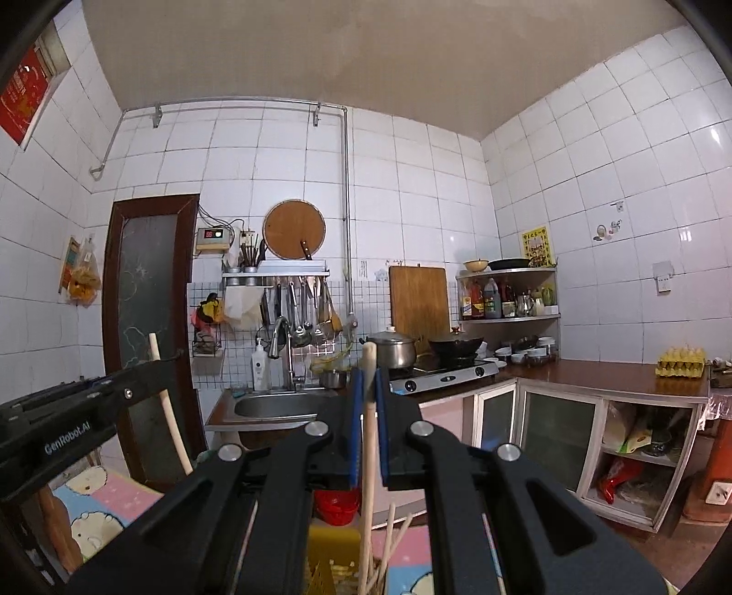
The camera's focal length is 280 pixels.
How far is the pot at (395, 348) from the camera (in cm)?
133.9
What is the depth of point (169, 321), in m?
1.316
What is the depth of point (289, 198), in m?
1.597
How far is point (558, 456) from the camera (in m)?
1.043
